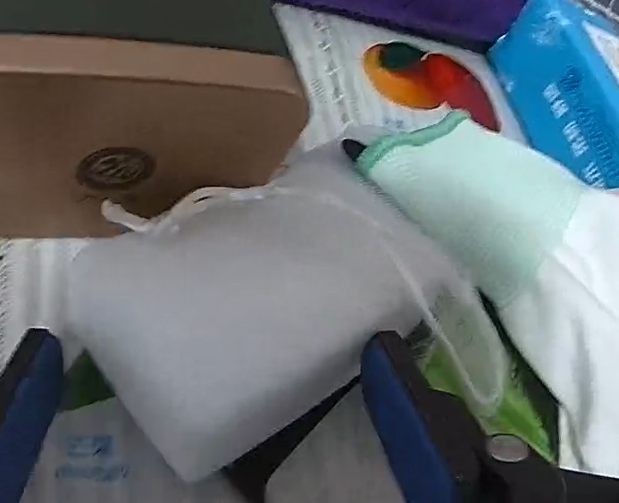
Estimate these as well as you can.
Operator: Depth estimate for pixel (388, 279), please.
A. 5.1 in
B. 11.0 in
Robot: A. 5.1 in
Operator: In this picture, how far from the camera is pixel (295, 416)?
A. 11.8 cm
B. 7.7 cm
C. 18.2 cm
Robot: A. 11.8 cm
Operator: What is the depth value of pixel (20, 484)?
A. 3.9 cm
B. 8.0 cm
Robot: B. 8.0 cm
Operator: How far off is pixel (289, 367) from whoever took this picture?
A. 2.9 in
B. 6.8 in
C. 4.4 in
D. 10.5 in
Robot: C. 4.4 in
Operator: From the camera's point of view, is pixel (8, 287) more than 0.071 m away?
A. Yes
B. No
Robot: A. Yes
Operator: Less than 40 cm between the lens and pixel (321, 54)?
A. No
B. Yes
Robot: B. Yes
